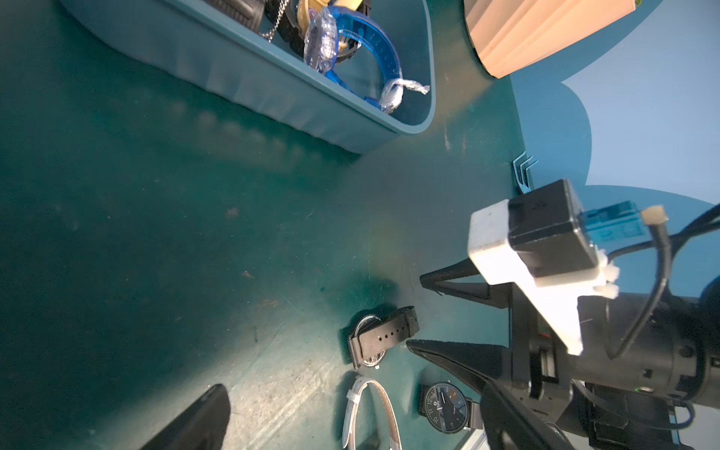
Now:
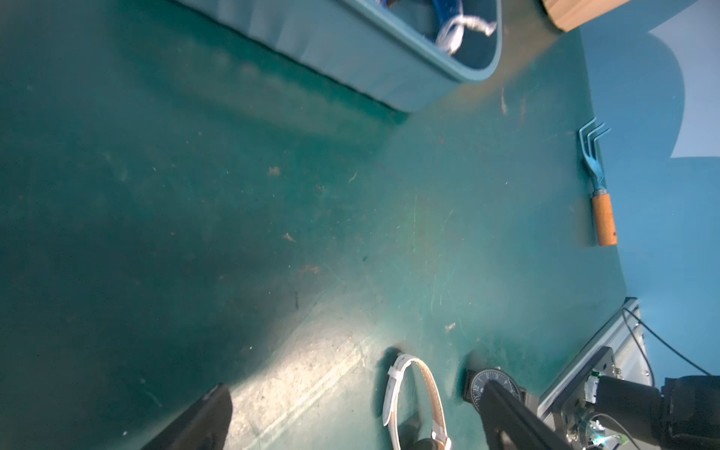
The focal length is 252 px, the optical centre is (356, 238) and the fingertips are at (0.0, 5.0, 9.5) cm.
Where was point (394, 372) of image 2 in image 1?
[352, 395]
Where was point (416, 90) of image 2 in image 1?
[364, 138]
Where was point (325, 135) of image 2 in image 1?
[282, 176]
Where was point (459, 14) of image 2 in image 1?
[399, 76]
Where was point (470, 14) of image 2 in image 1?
[407, 78]
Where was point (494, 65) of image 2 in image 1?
[430, 119]
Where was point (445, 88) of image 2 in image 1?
[389, 137]
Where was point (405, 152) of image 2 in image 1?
[359, 188]
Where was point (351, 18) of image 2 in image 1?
[301, 84]
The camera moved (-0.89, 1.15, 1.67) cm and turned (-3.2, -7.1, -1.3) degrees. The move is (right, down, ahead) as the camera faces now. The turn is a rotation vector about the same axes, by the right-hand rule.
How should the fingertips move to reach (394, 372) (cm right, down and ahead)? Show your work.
Same point in image 1: (352, 395)
Lens distortion: small
With the camera's turn undone = (352, 395) rotated by (3.2, 7.1, 1.3) degrees = (380, 377)
Shift in x = 380 - 394 = -14 px
Pixels from centre = 380 - 356 = 24 px
Depth = (focal length * move right - pixels from centre * move ahead) / shift = (252 * (-0.89) - 24 * 1.67) / (-14) = (-224.28 - 40.08) / (-14) = -264.36 / (-14) = 18.9 cm
Right of the camera: about 2.9 cm
Down from the camera: about 9.4 cm
From the fingertips = (right, down, depth) - fingertips = (2.9, 9.4, 18.9) - (0.0, 5.0, 9.5) = (2.9, 4.4, 9.4) cm
Would closing now pinch that exact spot? no
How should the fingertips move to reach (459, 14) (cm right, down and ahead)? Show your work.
Same point in image 1: (399, 76)
Lens distortion: small
With the camera's turn undone = (399, 76) rotated by (3.2, 7.1, 1.3) degrees = (439, 51)
Shift in y = 51 - 14 = 37 px
Pixels from centre = 51 - 238 = -187 px
Depth = (focal length * move down - pixels from centre * move ahead) / shift = (252 * 1.15 - (-187) * 1.67) / 37 = (289.8 - (-312.29)) / 37 = 602.09 / 37 = 16.3 cm
Right of the camera: about 6.7 cm
Down from the camera: about -13.7 cm
From the fingertips = (right, down, depth) - fingertips = (6.7, -13.7, 16.3) - (0.0, 5.0, 9.5) = (6.7, -18.7, 6.8) cm
Would closing now pinch that exact spot? no
